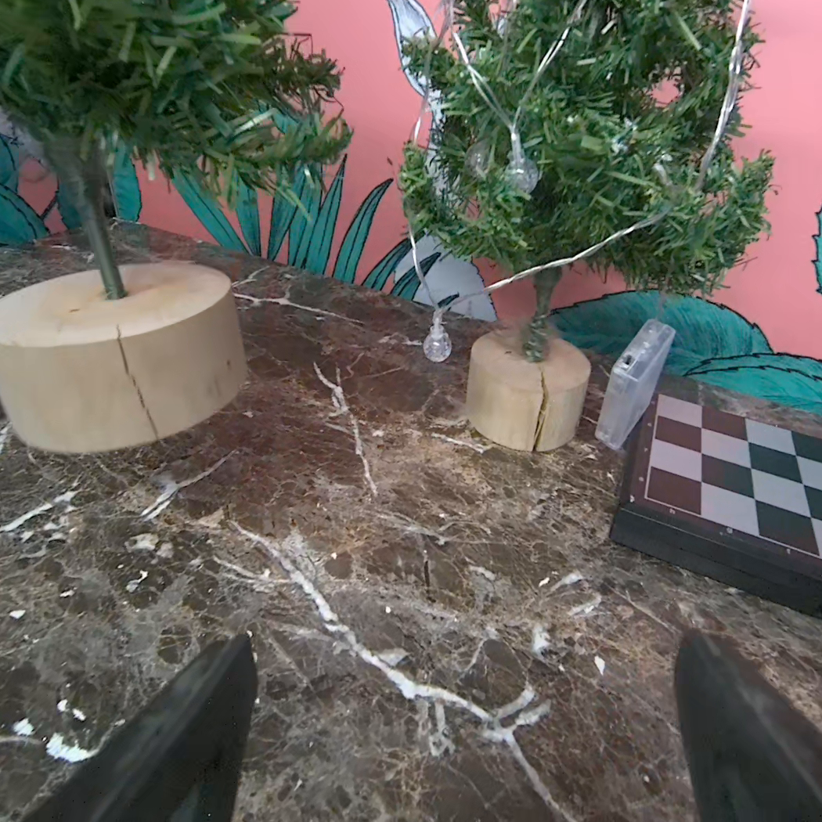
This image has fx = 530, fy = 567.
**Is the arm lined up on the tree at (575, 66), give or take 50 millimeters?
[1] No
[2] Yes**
1

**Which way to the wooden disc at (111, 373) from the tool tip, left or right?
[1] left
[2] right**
1

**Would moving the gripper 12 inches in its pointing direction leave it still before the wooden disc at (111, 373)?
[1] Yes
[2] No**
2

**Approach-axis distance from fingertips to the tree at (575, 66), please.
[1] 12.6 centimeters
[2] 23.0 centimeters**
2

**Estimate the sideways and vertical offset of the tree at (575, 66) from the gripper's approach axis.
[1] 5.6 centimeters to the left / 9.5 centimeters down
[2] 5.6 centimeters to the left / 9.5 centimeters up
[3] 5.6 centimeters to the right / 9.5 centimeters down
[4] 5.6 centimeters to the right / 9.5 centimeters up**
4

